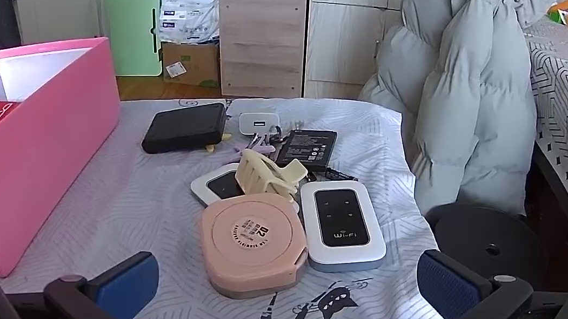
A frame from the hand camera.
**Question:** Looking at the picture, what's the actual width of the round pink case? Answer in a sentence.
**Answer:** Side to side, the width of the round pink case is about 2.7 inches.

